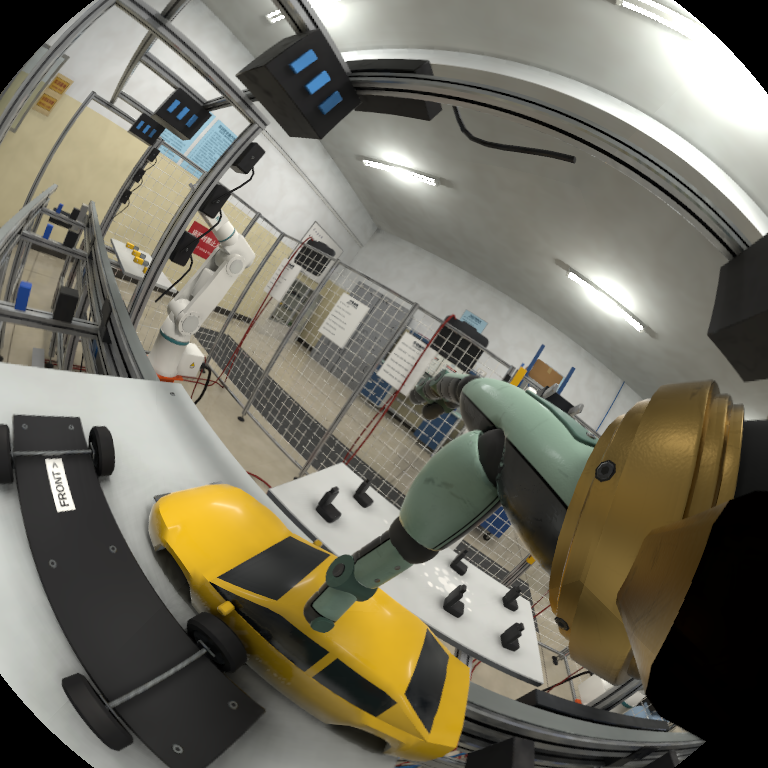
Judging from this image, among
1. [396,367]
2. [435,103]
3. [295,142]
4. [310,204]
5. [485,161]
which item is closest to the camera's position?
[435,103]

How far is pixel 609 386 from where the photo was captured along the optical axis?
424.3 centimetres

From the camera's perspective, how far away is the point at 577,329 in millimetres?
4043

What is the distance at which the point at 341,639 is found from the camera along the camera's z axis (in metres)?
0.109

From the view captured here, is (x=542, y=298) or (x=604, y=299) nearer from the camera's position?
(x=604, y=299)

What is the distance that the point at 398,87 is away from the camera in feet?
0.768

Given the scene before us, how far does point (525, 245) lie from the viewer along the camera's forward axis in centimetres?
311.1

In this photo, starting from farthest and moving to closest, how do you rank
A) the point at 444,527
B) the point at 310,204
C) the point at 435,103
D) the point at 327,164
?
the point at 310,204
the point at 327,164
the point at 435,103
the point at 444,527

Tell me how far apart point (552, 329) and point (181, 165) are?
623.8 cm

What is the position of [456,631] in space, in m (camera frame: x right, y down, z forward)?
(0.091, 0.311, 0.263)

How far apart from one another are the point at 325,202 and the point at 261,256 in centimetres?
149.1

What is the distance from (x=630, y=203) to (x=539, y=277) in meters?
2.222

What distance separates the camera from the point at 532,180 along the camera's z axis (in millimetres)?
1993

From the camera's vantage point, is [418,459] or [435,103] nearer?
[435,103]

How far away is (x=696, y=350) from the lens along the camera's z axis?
189.4 centimetres

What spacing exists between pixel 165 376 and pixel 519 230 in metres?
3.699

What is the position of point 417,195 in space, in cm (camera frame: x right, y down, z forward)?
(49.0, -275.7, 360.8)

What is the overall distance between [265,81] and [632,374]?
18.332 feet

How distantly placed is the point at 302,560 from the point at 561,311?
494.8 centimetres

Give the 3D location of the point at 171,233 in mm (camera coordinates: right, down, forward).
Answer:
(-467, -331, 456)

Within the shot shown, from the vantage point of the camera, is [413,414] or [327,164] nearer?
[327,164]

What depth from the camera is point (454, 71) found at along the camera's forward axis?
106.8 cm

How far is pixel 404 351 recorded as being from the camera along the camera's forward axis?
5.343ft
